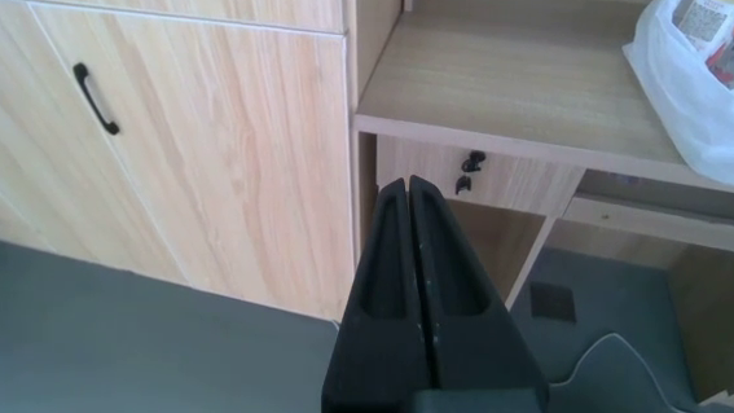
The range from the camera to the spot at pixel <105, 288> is 104.0 cm.
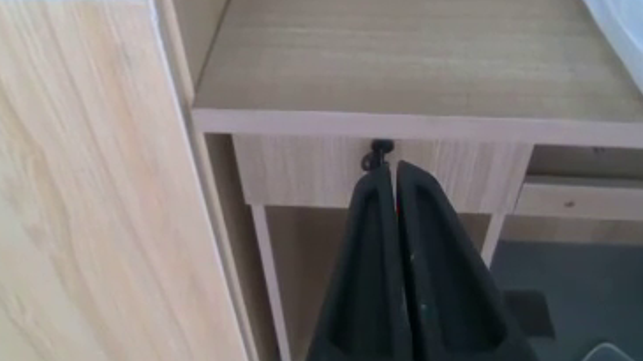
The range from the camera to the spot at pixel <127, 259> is 63.8 cm.
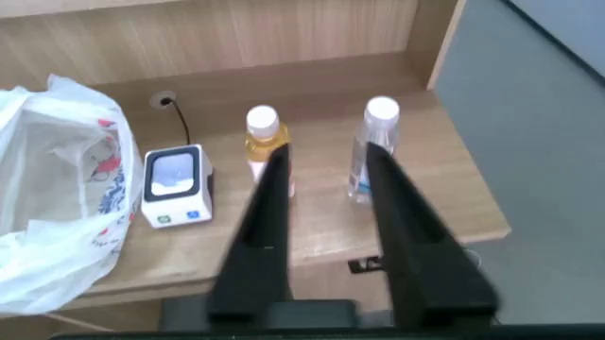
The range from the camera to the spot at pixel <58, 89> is 52.0 cm.
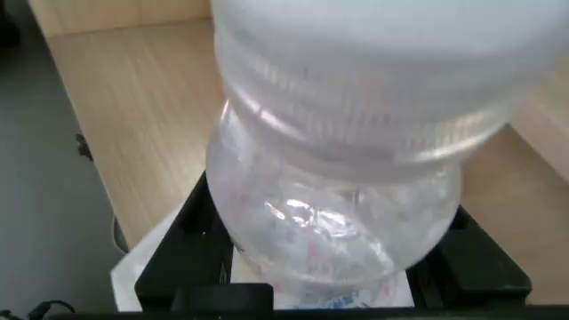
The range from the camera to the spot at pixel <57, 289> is 74.5 cm.
